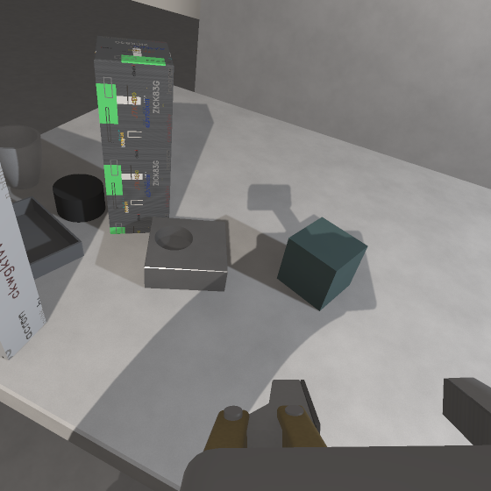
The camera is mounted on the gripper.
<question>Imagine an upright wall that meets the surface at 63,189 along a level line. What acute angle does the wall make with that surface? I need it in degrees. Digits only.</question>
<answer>90</answer>
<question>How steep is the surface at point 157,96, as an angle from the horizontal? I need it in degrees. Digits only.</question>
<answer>90</answer>
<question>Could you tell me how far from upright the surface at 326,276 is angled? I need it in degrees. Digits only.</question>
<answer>0</answer>
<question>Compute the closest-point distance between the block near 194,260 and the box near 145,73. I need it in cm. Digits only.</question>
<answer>0.5</answer>
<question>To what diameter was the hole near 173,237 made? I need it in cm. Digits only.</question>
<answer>3.6</answer>
